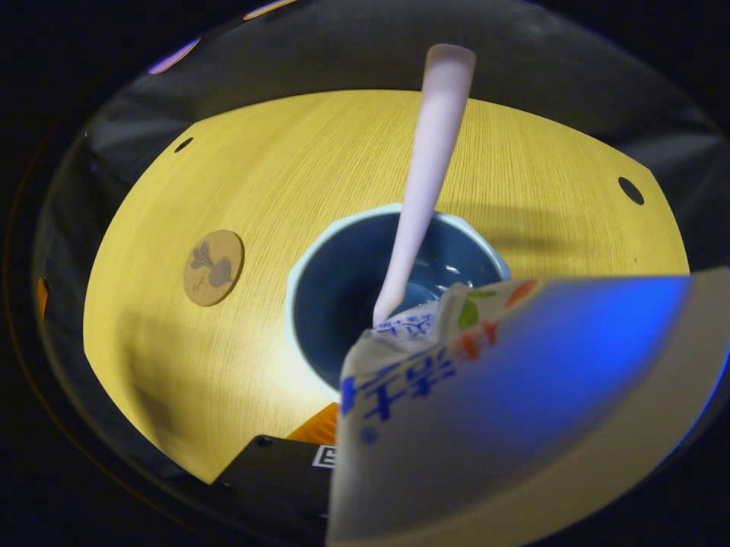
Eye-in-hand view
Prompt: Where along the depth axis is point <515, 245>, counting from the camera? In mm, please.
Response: 173

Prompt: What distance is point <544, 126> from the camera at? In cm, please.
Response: 22.9

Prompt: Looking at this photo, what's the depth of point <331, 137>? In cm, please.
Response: 25.9

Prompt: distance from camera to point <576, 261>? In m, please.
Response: 0.159

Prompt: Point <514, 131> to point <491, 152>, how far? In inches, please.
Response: 3.4

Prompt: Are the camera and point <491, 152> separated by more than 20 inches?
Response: No

